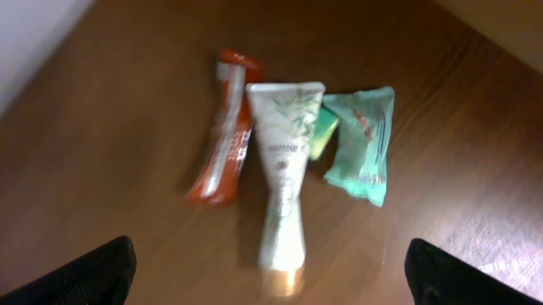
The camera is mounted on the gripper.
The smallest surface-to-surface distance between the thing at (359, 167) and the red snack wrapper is 7.4 centimeters.
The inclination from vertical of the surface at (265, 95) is 69 degrees.
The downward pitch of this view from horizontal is 85 degrees.
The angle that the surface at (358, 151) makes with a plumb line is 47 degrees.
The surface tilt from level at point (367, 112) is 34 degrees.
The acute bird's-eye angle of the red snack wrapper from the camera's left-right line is 79 degrees.
